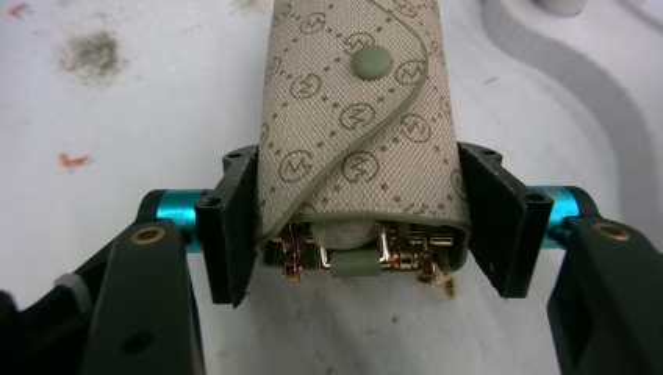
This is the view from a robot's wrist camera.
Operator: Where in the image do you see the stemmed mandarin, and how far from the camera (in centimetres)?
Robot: This image doesn't seem to have a stemmed mandarin in it.
Operator: Give the pixel coordinates of the beige patterned key pouch.
Robot: (355, 117)
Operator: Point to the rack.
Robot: I don't see a rack.
